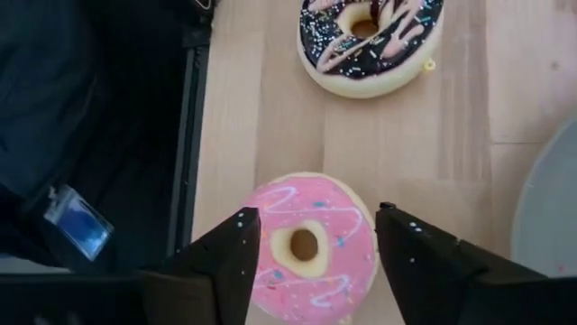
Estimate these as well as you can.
1. Please compute the straight-line distance between the pink donut at x=311, y=248 and the spot at x=419, y=141. Answer in cm.
About 8.8 centimetres apart.
2. What's the distance to the spot at x=378, y=47 from the camera position, in cm?
Close to 15.3 centimetres.
3. What's the camera depth reading for the pink donut at x=311, y=248, in cm?
Roughly 16.6 centimetres.
4. Find the real distance, not the image one, between the spot at x=378, y=47 and the spot at x=282, y=125. Answer in cm.
The distance is about 7.5 centimetres.
5. Which is closer to where the photo was taken from, the spot at x=419, y=141 or the spot at x=282, y=125?
The spot at x=419, y=141 is nearer.
6. How far away from the viewer does the spot at x=517, y=69 sit, in cm?
15.8 centimetres, roughly.
7. Say the depth of the spot at x=500, y=49. Answer in cm.
I'd say 16.2 centimetres.
